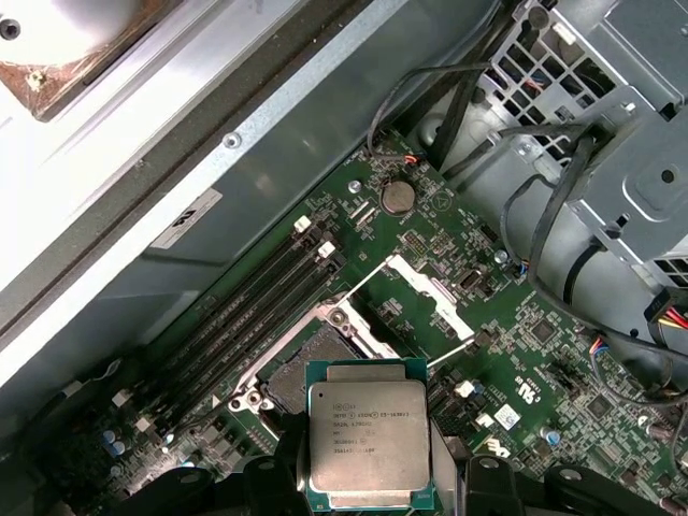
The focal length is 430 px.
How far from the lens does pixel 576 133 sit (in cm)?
23.1

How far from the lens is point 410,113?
28.2 cm

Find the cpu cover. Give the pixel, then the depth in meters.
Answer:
(442, 304), 0.264 meters

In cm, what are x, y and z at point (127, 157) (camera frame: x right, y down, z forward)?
(-14.7, -7.2, 28.6)

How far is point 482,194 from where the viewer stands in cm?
28.1

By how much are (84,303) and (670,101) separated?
0.795 ft

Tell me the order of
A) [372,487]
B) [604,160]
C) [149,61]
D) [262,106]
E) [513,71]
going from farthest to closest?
[149,61] > [513,71] > [604,160] > [372,487] > [262,106]

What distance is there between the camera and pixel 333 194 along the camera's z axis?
0.27 metres

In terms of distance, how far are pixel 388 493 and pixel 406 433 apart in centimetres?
2.1

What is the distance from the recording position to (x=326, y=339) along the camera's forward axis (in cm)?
26.1

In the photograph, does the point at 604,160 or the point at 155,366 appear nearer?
the point at 604,160

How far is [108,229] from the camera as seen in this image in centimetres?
11.6

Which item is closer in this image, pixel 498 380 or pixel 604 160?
pixel 604 160

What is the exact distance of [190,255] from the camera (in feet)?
0.64

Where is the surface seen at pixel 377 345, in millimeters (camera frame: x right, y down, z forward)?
(20, 49, 253)

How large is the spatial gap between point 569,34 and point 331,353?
206 millimetres

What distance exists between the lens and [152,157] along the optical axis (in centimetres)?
11.5

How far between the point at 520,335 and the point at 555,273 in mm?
48
